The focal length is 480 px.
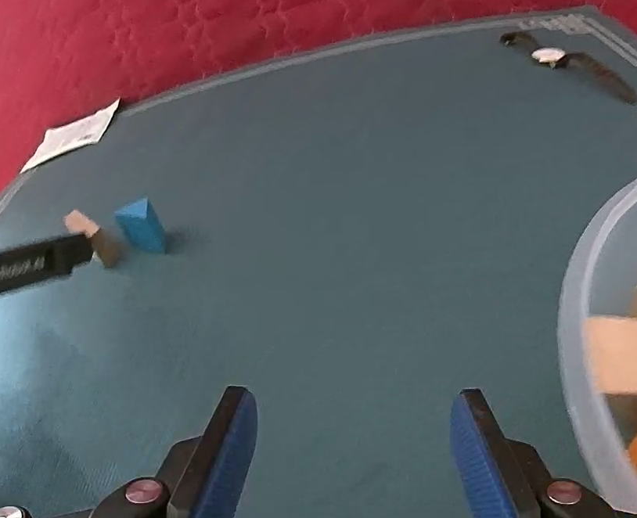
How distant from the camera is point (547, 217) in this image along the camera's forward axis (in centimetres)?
22.7

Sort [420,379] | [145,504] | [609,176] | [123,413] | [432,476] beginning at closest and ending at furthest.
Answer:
[145,504], [432,476], [420,379], [123,413], [609,176]

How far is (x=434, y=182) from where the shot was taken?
274mm

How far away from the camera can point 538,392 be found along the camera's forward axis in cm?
15.9

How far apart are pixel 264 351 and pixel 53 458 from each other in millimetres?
122

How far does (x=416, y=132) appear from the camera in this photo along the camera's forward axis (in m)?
0.33

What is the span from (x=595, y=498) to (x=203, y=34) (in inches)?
24.31

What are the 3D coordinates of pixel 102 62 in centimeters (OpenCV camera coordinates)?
(-30.0, -27.0, 58.1)

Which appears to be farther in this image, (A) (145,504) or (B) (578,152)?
(B) (578,152)

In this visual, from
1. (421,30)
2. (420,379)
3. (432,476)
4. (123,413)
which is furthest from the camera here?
(421,30)

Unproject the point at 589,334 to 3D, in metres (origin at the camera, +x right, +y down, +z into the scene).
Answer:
(0.084, 0.023, 0.133)

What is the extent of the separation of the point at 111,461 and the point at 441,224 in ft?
0.65

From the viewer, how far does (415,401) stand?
0.17 meters

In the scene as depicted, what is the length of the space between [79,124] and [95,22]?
0.476 feet

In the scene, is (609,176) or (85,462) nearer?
(85,462)

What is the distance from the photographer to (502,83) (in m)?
0.35

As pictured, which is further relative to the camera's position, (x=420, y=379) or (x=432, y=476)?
(x=420, y=379)

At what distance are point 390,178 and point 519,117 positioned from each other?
0.354 ft

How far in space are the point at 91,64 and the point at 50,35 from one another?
0.08 metres

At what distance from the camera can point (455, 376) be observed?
17.6 cm

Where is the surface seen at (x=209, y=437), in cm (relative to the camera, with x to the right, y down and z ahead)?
(-2.4, 3.8, 9.7)

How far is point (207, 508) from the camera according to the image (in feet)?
0.26

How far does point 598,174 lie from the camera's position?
240 millimetres
